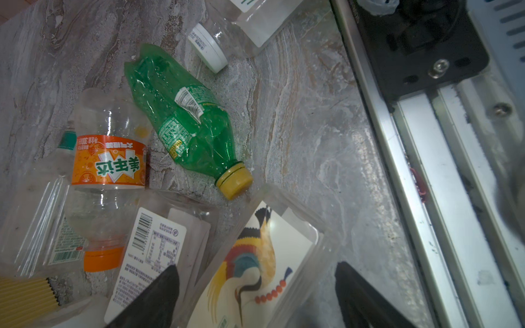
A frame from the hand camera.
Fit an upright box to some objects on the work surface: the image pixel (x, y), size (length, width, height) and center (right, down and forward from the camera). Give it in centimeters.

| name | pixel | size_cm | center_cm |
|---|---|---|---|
| green plastic bottle | [196, 131] | [15.6, 6.2, 4.6] | [-6.7, -3.5, 17.6] |
| clear bottle white cap | [206, 48] | [3.2, 1.9, 3.8] | [-5.2, -10.4, 18.9] |

